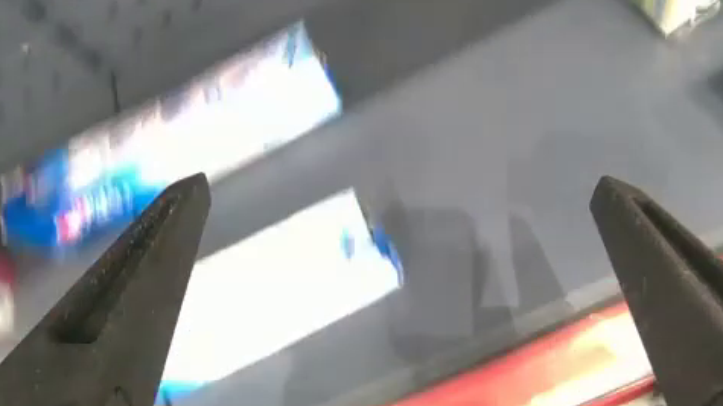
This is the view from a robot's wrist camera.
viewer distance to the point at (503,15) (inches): 11.3
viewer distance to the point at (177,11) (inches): 13.8
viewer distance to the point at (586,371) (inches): 8.1
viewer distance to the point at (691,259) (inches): 3.7
